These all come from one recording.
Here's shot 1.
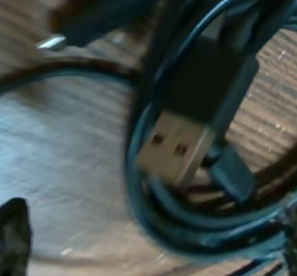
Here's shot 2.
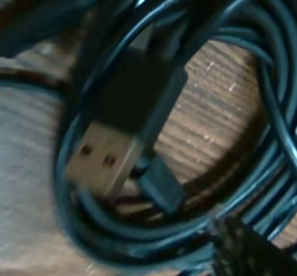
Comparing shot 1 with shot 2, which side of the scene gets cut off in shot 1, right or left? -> right
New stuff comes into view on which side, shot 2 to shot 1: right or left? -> left
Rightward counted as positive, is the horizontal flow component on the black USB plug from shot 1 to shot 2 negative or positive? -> negative
